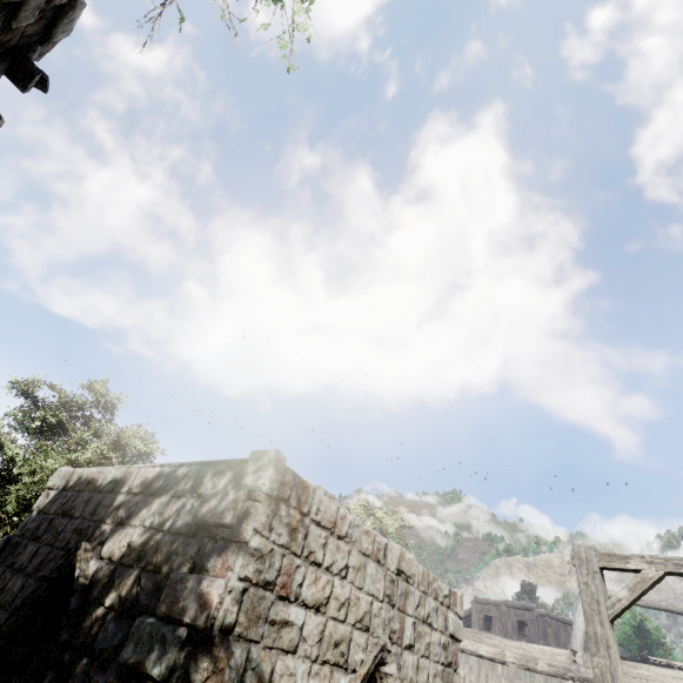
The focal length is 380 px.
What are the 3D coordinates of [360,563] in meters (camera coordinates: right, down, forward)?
(0.24, 3.04, 5.28)

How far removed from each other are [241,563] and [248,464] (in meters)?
1.03

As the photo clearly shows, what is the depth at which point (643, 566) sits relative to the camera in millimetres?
5438

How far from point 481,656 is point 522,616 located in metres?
16.1

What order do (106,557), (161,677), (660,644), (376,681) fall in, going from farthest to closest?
(660,644), (376,681), (106,557), (161,677)

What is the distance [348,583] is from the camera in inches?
196

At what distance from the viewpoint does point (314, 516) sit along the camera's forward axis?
15.4 ft

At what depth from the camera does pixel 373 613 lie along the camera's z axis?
5.29 meters

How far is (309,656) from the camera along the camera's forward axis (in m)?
4.19

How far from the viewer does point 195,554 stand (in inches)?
158

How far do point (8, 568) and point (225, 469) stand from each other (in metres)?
4.63

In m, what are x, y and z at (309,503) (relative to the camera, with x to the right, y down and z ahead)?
(-0.40, 1.99, 4.68)

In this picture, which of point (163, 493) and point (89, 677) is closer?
point (89, 677)

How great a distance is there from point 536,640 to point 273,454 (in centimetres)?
3241

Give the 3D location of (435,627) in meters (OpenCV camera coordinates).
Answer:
(1.59, 4.87, 6.65)

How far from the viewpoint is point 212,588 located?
357 cm

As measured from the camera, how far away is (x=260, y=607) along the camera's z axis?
12.4 feet

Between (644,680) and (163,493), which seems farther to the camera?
(644,680)

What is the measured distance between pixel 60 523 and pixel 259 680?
4.48 metres

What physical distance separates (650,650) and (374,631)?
3171cm

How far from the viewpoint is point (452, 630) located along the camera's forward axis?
705 cm

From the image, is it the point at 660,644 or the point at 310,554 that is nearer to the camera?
the point at 310,554

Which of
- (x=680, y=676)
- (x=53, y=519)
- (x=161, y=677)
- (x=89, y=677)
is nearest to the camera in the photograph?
(x=161, y=677)
